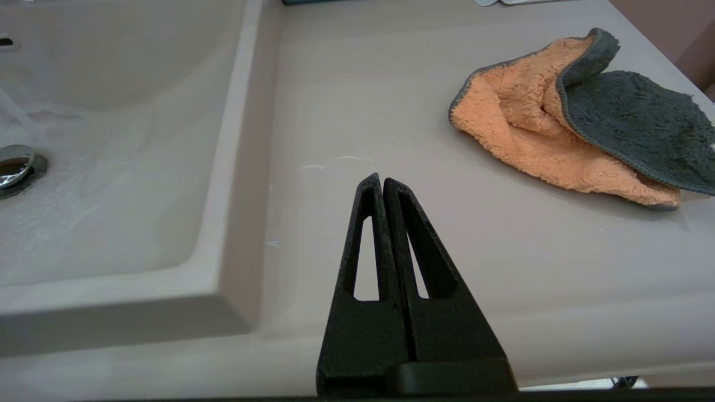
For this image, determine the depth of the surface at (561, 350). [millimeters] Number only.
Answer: 198
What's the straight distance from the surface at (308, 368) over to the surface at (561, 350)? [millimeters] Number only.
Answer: 141
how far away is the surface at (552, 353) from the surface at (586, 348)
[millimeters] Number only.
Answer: 20
